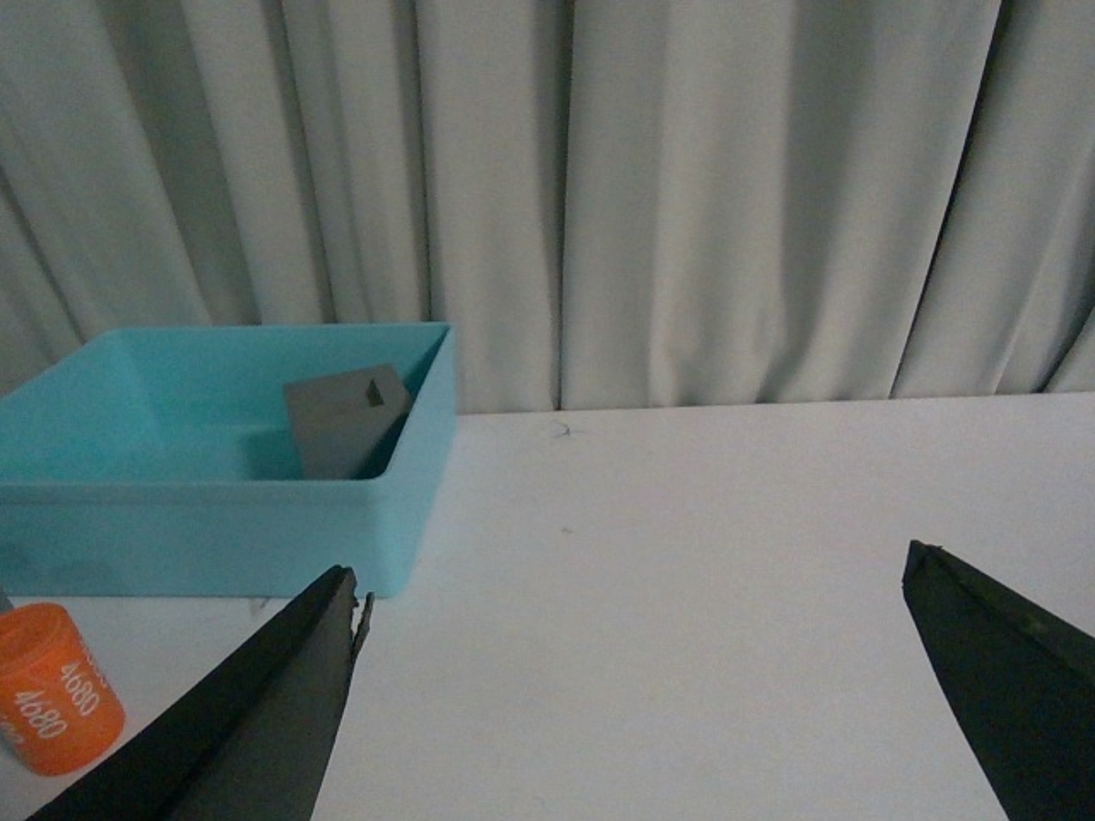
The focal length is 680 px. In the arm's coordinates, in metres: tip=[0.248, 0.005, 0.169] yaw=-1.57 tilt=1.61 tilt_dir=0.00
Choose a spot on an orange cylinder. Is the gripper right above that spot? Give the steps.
Orange cylinder: pixel (62, 717)
Going straight down, the gripper lands: below the picture
Error right in the picture ≈ -0.257 m
Error up in the picture ≈ 0.150 m
Picture right, in the arm's axes = (cos(yaw), sin(yaw)) = (cos(-1.57), sin(-1.57)) = (0.001, -1.000)
Picture up, in the arm's axes = (-sin(yaw), cos(yaw)) = (1.000, 0.001)
Move = error right × picture right + error up × picture up = -0.257 × (0.001, -1.000) + 0.150 × (1.000, 0.001) = (0.150, 0.257) m
Target = tip + move = (0.248, 0.005) + (0.150, 0.257) = (0.398, 0.262) m
Length of the move = √(0.150² + 0.257²) = 0.298 m
Lined up (within 0.02 m)? 0.298 ≥ 0.02, so no
